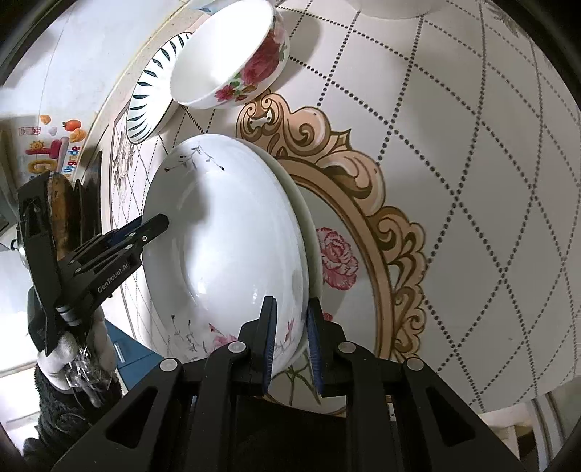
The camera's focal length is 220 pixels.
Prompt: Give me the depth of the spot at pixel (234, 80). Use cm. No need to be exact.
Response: About 11 centimetres.

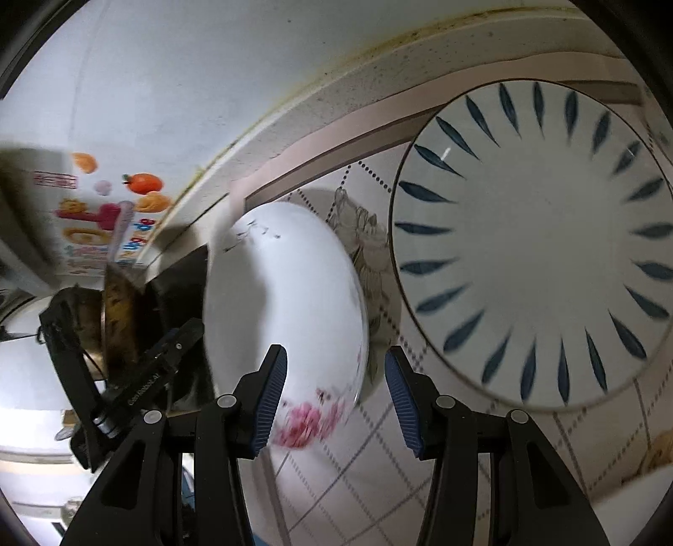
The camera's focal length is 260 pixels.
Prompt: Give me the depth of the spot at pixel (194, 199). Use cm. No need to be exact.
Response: About 31 centimetres.

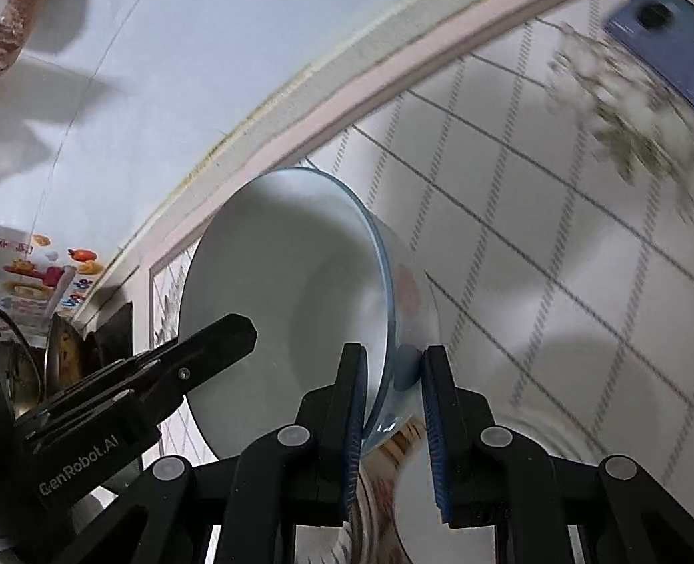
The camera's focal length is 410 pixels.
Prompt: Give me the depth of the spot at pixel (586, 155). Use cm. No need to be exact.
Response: About 22 centimetres.

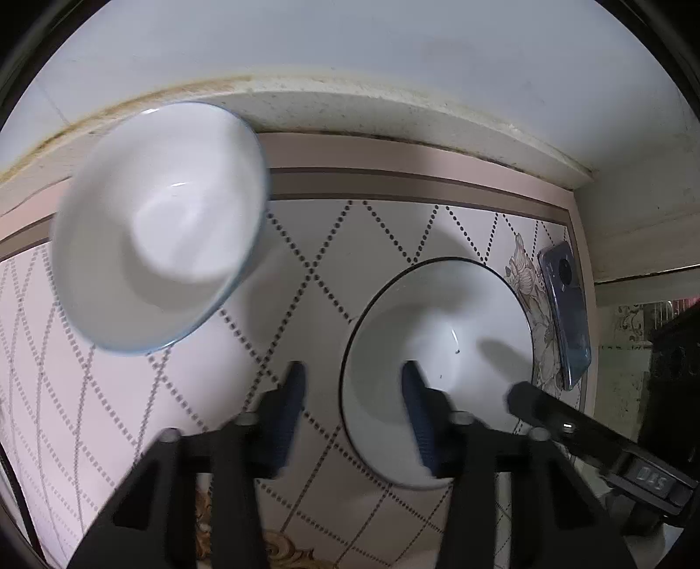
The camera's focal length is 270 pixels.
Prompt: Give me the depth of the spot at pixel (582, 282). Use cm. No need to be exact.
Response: About 26 centimetres.

